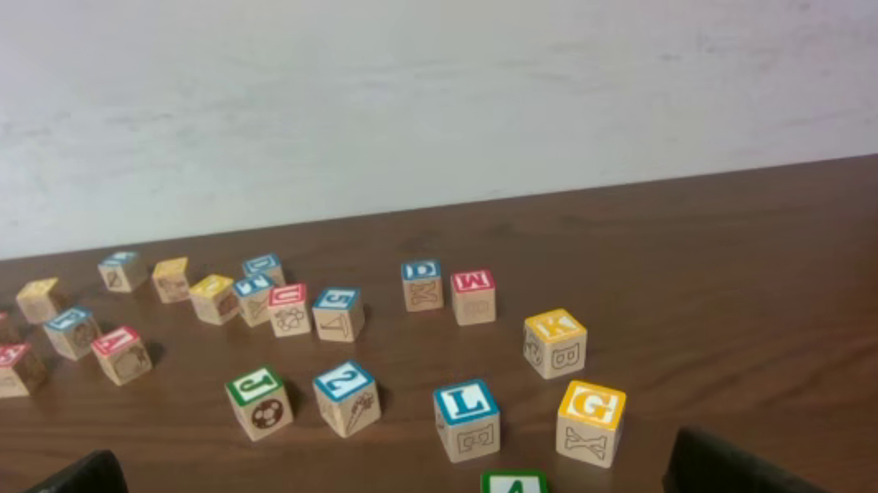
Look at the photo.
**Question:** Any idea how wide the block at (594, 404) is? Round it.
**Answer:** About 3 cm

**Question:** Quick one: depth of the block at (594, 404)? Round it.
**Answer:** About 29 cm

